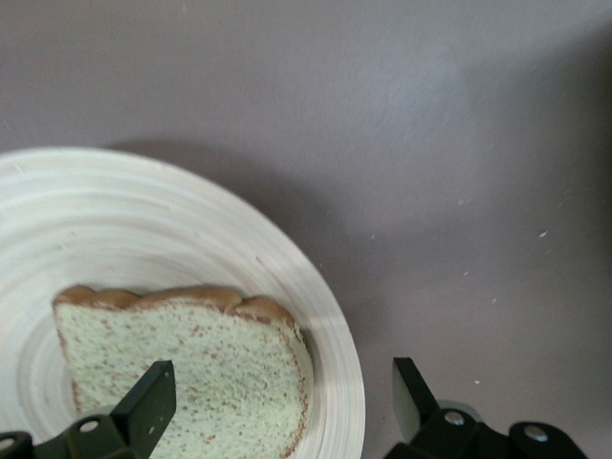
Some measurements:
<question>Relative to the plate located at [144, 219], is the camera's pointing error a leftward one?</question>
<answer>no</answer>
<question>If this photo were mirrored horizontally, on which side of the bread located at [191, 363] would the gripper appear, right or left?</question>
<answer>left</answer>
